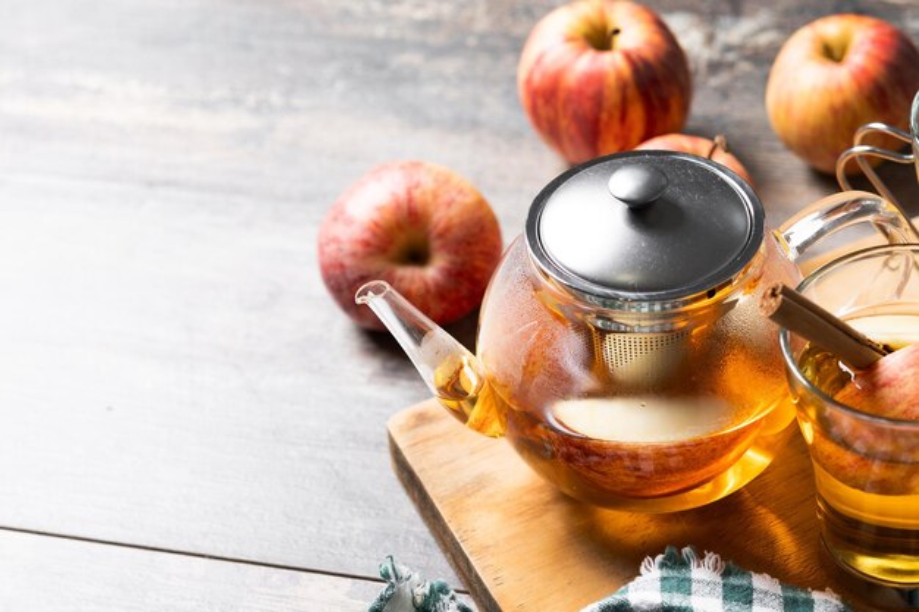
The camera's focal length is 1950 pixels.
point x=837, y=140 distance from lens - 92.5 centimeters.
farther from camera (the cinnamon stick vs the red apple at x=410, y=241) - The red apple.
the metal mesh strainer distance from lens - 67.8 centimeters.
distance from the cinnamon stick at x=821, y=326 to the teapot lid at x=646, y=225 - 7.0 centimeters.
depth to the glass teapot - 67.4 centimeters.
